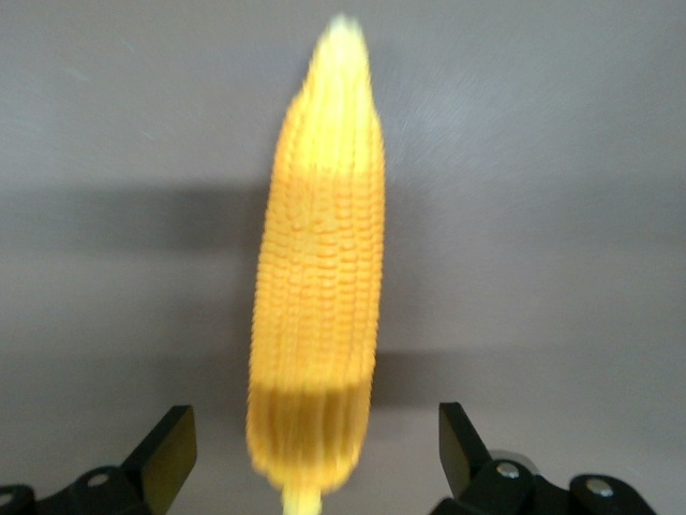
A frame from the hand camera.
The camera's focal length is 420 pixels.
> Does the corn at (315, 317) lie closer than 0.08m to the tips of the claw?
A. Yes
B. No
A
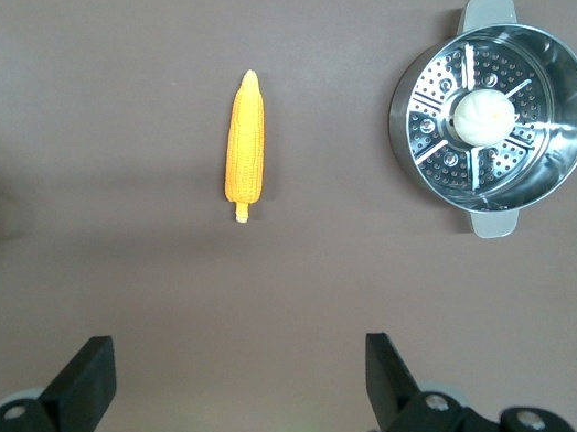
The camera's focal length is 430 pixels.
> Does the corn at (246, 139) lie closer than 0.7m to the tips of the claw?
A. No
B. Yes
B
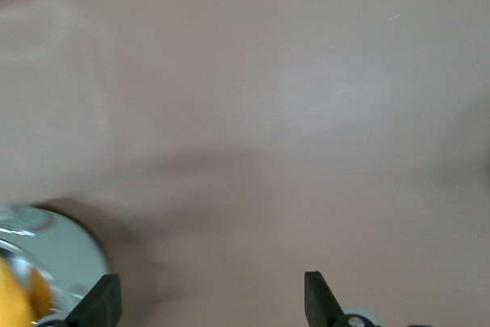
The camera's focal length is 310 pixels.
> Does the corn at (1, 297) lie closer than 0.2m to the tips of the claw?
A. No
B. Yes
A
